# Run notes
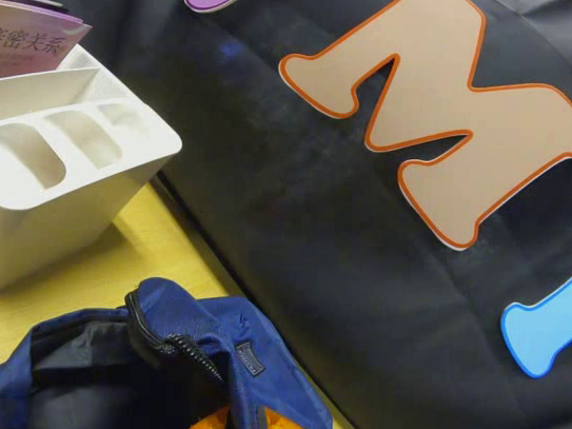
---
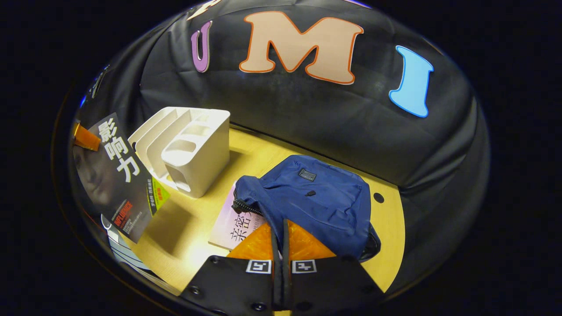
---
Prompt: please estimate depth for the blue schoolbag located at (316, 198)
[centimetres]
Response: 32.3cm, roughly.

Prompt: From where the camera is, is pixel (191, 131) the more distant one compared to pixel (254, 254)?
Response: yes

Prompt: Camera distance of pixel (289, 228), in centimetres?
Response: It's roughly 11.9cm from the lens.

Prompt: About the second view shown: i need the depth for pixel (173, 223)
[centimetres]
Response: I'd estimate 21.8cm.

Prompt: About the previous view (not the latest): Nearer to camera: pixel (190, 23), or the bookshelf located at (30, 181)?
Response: The bookshelf located at (30, 181), it seems.

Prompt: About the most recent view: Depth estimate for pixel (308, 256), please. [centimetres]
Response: About 7.5cm from the camera.

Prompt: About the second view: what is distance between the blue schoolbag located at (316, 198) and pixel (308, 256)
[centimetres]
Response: Roughly 25.8cm.

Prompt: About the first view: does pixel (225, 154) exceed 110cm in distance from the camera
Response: no

